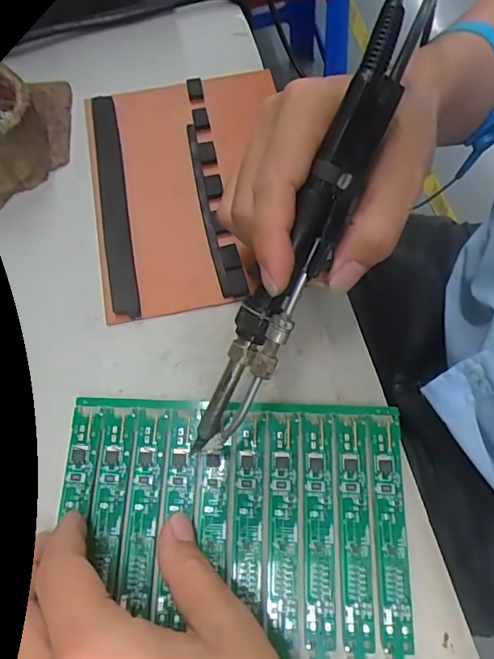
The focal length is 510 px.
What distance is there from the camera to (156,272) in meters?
0.303

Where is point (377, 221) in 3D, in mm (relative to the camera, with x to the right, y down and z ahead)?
(57, -47, 224)

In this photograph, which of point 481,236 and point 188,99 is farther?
point 481,236

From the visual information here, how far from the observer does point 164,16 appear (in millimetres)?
384

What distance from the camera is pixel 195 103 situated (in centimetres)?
34.6

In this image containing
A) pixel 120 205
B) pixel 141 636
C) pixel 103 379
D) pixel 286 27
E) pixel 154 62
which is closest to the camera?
pixel 141 636

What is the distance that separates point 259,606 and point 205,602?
4.4cm

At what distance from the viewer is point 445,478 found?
42.4cm

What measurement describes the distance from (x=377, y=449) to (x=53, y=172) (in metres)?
0.261

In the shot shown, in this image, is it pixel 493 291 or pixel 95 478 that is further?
pixel 493 291

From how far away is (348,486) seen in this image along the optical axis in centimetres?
25.0

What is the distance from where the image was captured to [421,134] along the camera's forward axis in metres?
0.246

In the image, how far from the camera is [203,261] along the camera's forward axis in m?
0.303

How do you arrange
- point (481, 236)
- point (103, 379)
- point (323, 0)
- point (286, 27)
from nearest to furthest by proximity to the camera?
point (103, 379)
point (481, 236)
point (323, 0)
point (286, 27)

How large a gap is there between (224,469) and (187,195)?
168 mm

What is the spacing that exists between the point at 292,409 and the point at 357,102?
0.482 feet

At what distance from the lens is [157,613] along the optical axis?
0.759ft

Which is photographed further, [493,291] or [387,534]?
[493,291]

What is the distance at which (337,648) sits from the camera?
0.226 meters

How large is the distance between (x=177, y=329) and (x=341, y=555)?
14.4 centimetres

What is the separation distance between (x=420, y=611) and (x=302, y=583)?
2.21 inches

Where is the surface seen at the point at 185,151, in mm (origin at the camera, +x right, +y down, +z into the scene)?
(-40, -115, 331)

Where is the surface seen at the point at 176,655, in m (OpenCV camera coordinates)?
(-0.023, 0.106, 0.167)
